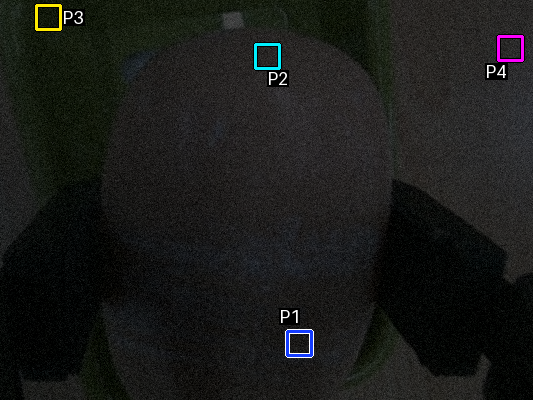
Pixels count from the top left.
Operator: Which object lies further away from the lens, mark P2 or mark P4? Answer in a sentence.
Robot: Of mark P2 and mark P4, the one farther from the camera is mark P4.
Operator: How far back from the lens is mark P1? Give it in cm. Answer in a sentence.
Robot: The photo places mark P1 at a depth of 7.2 centimeters.
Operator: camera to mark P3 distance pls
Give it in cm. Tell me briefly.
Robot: The camera is separated from mark P3 by 9.3 centimeters.
